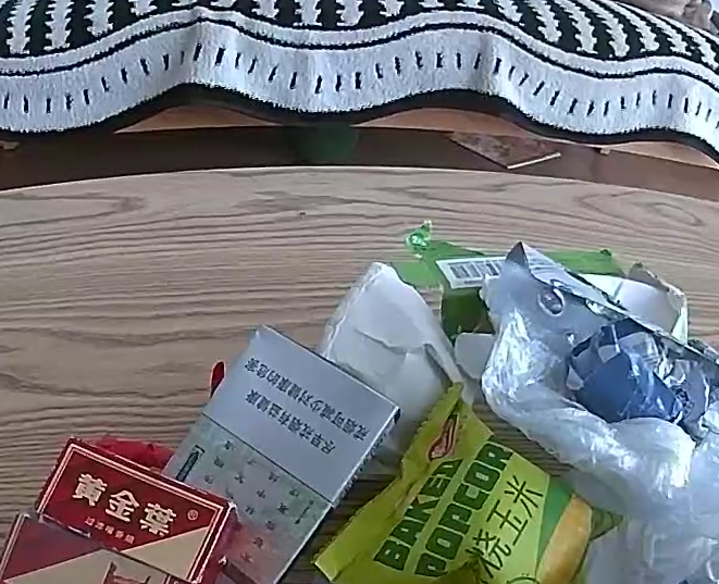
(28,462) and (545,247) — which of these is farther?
(545,247)

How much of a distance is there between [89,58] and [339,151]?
675mm

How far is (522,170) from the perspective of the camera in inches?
63.77

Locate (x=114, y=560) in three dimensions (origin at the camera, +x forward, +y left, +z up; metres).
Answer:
(0.168, 0.068, -0.075)

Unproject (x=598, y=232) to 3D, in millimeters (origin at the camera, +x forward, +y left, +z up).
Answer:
(448, -169, 47)

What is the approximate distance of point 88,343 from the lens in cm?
30.7

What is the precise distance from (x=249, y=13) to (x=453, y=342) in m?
0.819

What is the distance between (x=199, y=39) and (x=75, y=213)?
22.93 inches

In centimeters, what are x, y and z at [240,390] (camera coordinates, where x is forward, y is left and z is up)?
(21.6, 3.9, -3.2)

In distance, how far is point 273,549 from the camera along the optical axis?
191mm

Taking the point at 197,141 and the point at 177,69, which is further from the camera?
the point at 197,141

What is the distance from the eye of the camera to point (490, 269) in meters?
0.271

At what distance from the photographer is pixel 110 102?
36.51 inches

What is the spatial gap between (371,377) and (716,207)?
0.451 metres

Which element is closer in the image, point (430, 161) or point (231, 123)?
point (231, 123)

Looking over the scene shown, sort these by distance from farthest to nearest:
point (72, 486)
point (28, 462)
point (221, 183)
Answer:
point (221, 183), point (28, 462), point (72, 486)

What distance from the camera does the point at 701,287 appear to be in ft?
1.353

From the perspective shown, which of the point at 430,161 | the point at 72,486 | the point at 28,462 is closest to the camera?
the point at 72,486

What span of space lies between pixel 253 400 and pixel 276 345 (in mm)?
20

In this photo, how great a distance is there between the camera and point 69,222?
40.2 centimetres

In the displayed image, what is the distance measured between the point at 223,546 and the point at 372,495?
5.7 centimetres

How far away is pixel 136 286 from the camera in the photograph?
34.9 cm

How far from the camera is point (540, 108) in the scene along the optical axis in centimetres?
102.2
